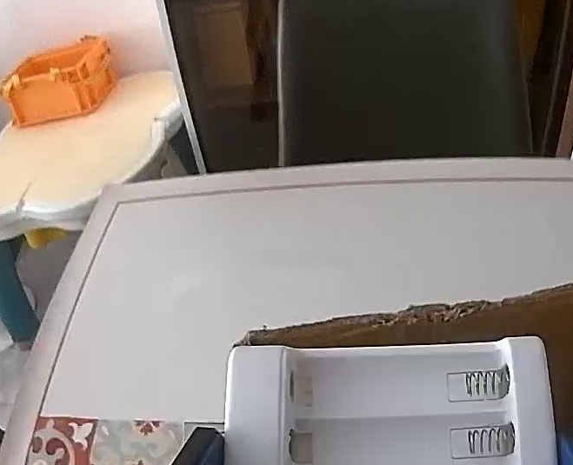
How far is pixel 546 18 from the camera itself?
1.034 metres

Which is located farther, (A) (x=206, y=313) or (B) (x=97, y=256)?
(B) (x=97, y=256)

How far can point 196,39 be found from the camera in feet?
3.703

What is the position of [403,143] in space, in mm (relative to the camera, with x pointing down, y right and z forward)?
(-142, 179, 821)

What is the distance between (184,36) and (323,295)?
84.5 cm

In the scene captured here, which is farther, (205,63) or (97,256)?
(205,63)

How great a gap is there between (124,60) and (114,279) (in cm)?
114.9

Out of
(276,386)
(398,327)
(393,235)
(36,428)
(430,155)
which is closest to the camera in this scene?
(276,386)

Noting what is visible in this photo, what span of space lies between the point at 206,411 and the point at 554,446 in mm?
321

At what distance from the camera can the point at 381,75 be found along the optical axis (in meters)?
0.790

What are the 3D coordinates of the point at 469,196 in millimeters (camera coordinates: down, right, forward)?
(-38, 181, 510)

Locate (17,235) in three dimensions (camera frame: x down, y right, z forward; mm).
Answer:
(-9, -643, 1160)

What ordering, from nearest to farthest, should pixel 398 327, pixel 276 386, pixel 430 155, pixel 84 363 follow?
pixel 276 386, pixel 398 327, pixel 84 363, pixel 430 155

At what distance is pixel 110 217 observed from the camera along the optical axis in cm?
57.6

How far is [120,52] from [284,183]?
111.9 centimetres

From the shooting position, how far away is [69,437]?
14.94 inches

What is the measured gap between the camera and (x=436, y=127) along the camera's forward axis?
0.809m

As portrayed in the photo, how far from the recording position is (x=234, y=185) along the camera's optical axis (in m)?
0.576

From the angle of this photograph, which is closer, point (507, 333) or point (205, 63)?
point (507, 333)

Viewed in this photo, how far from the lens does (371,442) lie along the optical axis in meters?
0.107

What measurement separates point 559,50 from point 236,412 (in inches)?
46.37

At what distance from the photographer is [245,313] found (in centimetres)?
44.5

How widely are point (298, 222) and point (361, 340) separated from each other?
0.292m
